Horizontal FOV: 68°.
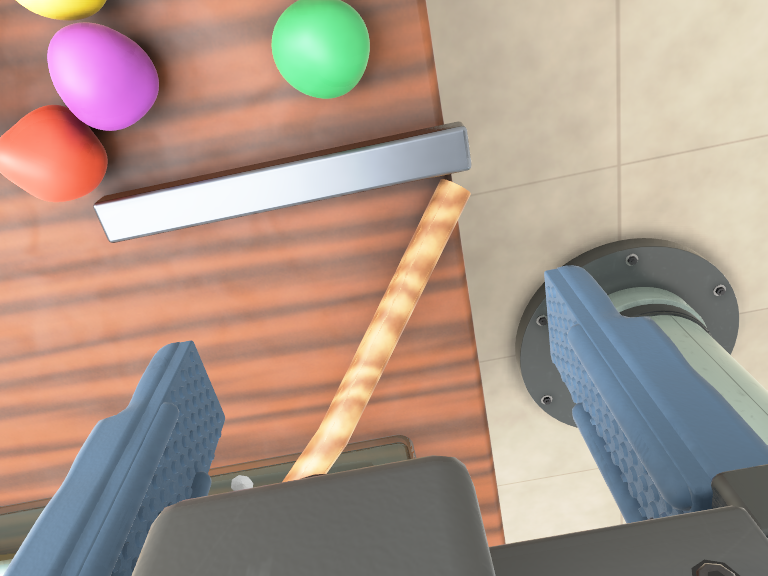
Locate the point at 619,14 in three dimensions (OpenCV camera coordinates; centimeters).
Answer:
(40.9, -47.4, 98.7)

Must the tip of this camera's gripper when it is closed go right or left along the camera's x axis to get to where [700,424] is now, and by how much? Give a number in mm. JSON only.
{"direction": "right", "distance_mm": 53}

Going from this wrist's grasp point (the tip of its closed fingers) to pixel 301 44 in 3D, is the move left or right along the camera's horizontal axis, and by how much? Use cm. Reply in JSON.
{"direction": "left", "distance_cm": 3.7}

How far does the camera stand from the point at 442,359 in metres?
0.41

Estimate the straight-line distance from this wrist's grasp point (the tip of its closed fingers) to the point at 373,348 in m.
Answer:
0.18

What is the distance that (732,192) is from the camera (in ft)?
3.76

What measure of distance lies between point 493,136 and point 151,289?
33.02 inches

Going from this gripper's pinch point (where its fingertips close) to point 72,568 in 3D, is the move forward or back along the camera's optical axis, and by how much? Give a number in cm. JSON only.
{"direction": "back", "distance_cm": 6.5}

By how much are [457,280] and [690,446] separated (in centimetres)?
29.3

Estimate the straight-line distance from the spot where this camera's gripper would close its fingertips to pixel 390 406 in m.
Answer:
0.28

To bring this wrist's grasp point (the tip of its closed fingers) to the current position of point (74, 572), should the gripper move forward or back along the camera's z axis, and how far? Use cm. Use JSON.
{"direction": "back", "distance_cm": 6.6}

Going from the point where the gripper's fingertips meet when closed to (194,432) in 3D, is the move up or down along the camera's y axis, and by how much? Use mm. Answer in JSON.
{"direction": "down", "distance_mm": 19}

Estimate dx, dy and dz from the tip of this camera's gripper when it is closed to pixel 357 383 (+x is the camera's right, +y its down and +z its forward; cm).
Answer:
(-1.4, 4.0, 18.2)

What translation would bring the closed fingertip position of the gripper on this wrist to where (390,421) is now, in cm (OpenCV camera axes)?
(0.7, 8.5, 27.4)

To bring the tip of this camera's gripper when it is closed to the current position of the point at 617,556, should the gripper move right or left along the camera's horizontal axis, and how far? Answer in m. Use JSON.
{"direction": "right", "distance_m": 0.029}

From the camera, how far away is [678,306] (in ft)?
3.76

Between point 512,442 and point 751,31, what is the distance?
995 millimetres

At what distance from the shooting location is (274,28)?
28.2 cm

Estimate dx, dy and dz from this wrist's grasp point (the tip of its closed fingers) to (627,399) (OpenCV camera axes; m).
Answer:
(0.045, 0.003, -0.056)

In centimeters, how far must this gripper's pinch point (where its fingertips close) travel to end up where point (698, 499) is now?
9.0
